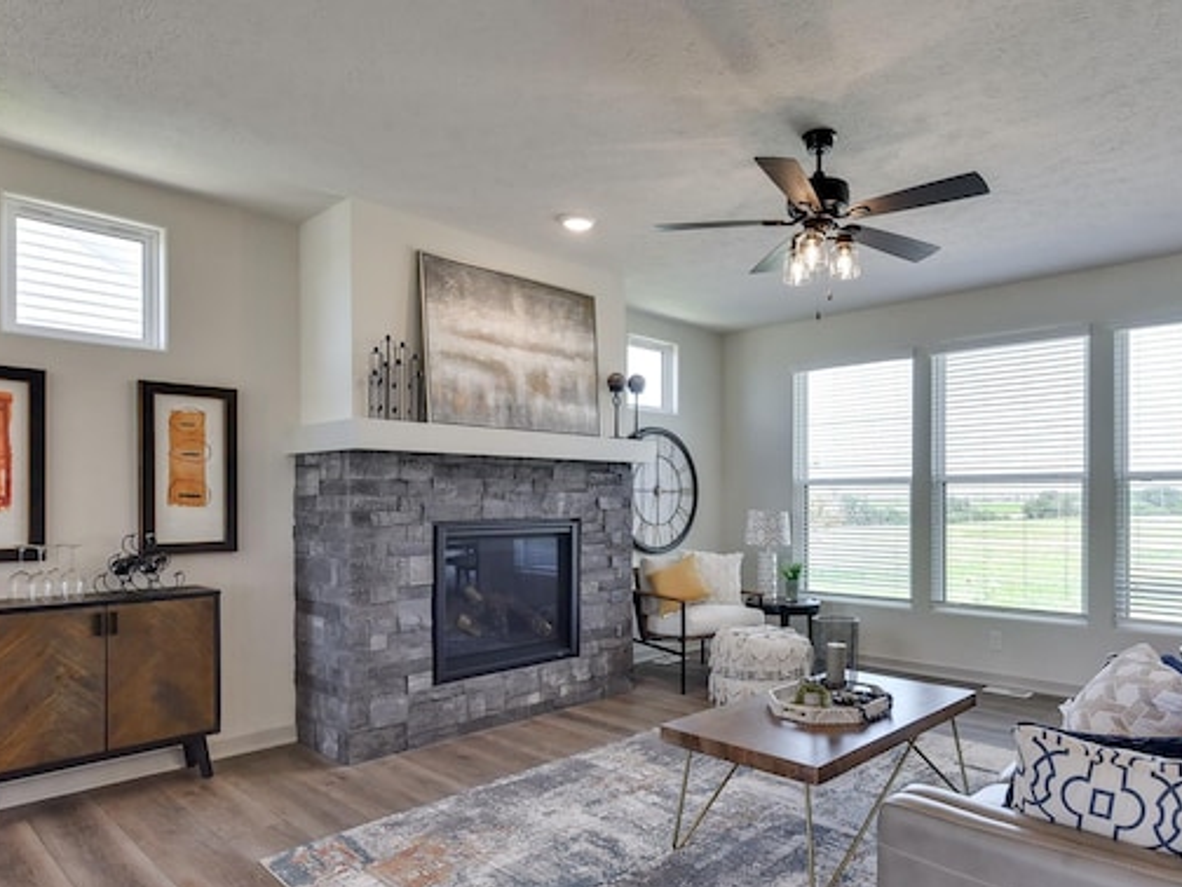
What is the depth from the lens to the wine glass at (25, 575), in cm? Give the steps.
Edge pixels: (33, 544), (16, 599)
True span across the line of sight ≈ 24.8 cm
Span in pixels = √((33 − 16)² + (599 − 544)²) = 58 px
Focal length ≈ 790 px
Depth = focal length × true span / span in pixels = 790 × 24.8 / 58 = 337.8 cm
